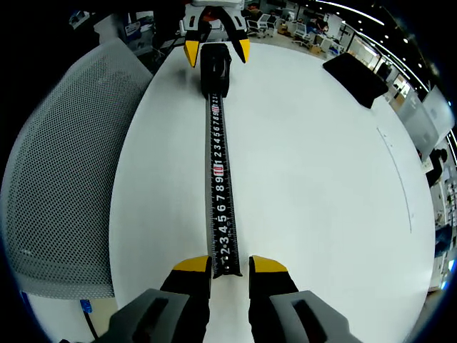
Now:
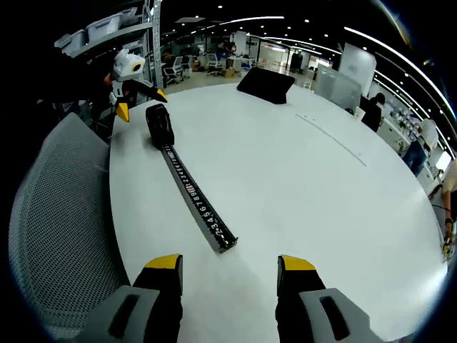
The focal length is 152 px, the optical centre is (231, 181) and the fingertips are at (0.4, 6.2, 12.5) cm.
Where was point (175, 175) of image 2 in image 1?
[209, 140]
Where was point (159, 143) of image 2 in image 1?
[207, 90]
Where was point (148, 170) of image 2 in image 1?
[179, 121]
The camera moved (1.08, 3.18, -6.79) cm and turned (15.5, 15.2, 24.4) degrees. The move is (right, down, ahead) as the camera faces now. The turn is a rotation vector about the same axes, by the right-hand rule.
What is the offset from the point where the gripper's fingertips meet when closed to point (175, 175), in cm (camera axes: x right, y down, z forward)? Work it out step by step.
In image 1: (209, 140)
Lens distortion: small
With the camera's turn undone = (209, 140) rotated by (-15.5, -15.2, -24.4) degrees = (160, 202)
Disparity in y = 202 - 175 = 27 px
Pixels from centre = 202 - 181 = 21 px
Depth = (focal length * move down - pixels from centre * move ahead) / disparity = (152 * 3.18 - 21 * (-6.79)) / 27 = (483.36 - (-142.59)) / 27 = 625.95 / 27 = 23.2 cm
Right of the camera: about -9.0 cm
Down from the camera: about -0.9 cm
From the fingertips = (right, down, depth) - fingertips = (-9.0, -0.9, 23.2) - (0.4, 6.2, 12.5) = (-9.4, -7.1, 10.7) cm
Would closing now pinch that exact spot? no
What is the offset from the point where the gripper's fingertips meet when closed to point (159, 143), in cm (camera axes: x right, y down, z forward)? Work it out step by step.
In image 1: (207, 90)
Lens distortion: too large to triangulate
Depth: about 28.8 cm
Right of the camera: about -15.1 cm
Down from the camera: about -8.0 cm
From the fingertips = (right, down, depth) - fingertips = (-15.1, -8.0, 28.8) - (0.4, 6.2, 12.5) = (-15.5, -14.2, 16.3) cm
Would closing now pinch that exact spot? no
